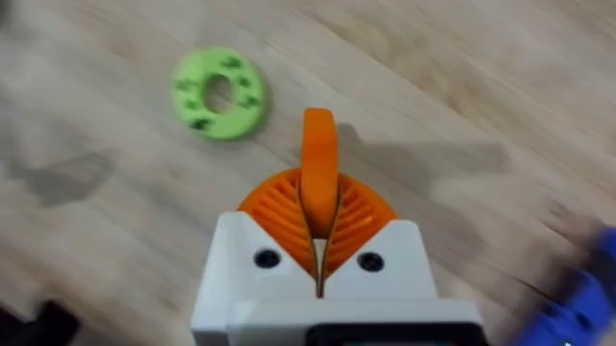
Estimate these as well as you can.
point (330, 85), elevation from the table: 0.0 cm
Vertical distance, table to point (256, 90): 2.1 cm
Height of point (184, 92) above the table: 2.0 cm
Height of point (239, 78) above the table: 2.0 cm
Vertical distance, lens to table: 35.8 cm
